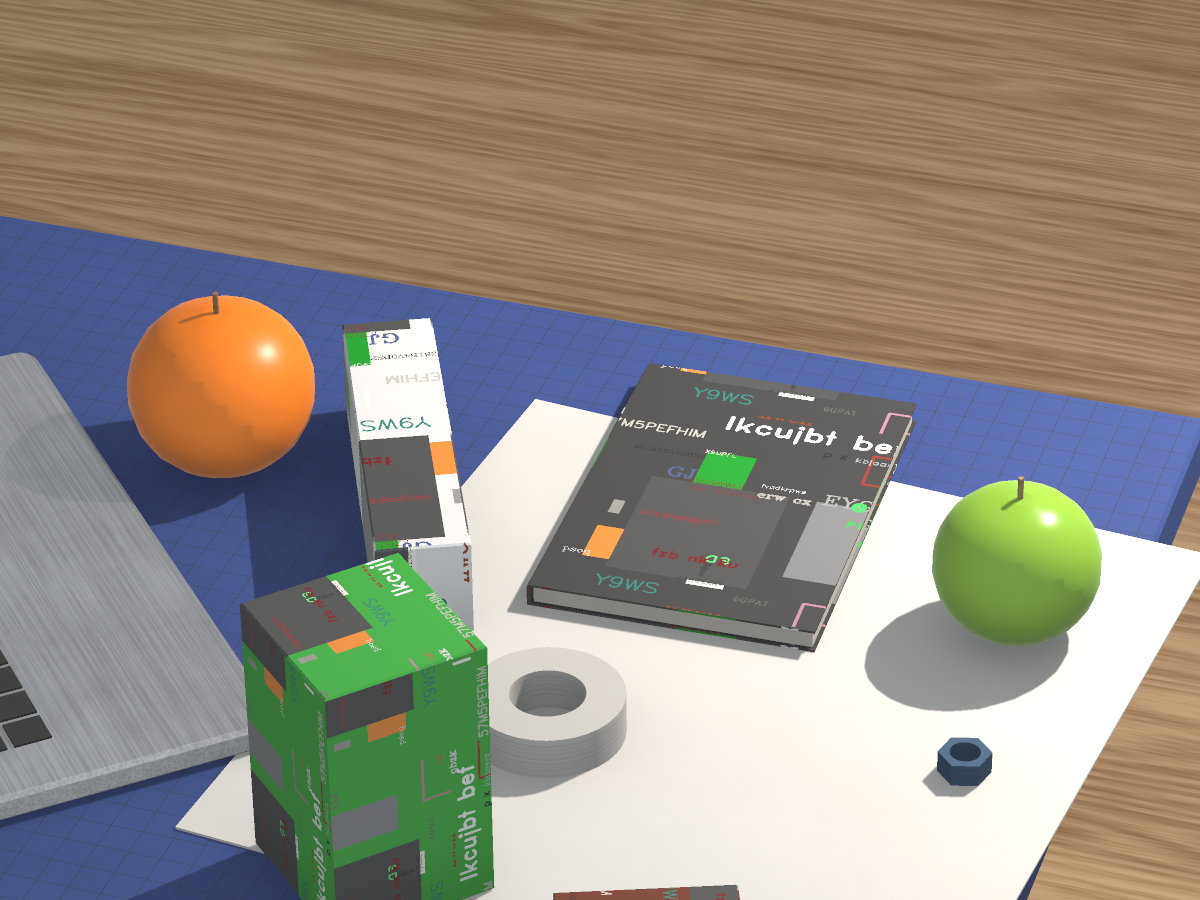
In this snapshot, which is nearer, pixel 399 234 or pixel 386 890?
pixel 386 890

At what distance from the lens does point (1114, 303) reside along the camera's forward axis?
11.948ft

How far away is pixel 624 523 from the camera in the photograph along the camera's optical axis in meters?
1.921

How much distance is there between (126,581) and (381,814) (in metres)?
0.255

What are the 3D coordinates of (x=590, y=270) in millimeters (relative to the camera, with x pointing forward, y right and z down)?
(3695, -8, -151)

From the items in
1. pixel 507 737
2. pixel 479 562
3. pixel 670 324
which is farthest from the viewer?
pixel 670 324

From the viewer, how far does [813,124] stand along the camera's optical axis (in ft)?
12.805

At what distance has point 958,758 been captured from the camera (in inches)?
70.50

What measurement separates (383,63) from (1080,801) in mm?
1227

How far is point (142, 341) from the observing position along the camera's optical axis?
1.954 m

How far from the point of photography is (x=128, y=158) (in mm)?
3864

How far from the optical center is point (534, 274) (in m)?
3.690

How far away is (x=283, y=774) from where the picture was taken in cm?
169.8

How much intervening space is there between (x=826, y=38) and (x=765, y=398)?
206.9 centimetres

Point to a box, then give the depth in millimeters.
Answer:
[369, 738], 1654 millimeters

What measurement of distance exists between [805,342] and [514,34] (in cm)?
59.7

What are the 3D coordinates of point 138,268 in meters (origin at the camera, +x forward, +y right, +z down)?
(2.131, -0.224, -0.088)

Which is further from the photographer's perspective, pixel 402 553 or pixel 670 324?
pixel 670 324
